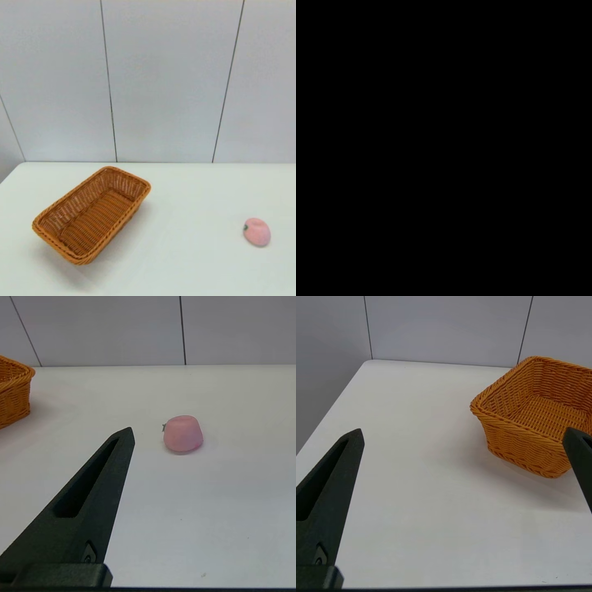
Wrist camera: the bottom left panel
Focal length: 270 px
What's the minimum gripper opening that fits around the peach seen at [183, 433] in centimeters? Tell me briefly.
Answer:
Just about 6.5 cm.
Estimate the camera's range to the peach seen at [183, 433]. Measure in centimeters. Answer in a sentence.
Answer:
I'd say 42.7 cm.
